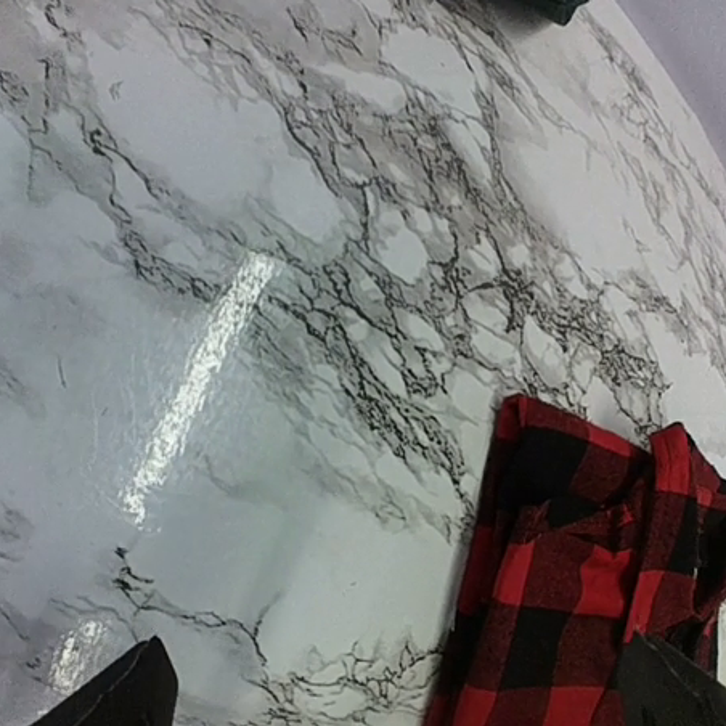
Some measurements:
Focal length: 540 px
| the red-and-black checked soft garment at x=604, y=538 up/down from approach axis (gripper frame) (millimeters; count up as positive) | -70 |
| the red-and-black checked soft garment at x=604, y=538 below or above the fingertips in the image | above |
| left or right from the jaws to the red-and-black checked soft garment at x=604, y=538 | right |
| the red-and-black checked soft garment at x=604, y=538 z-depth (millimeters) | 232 |
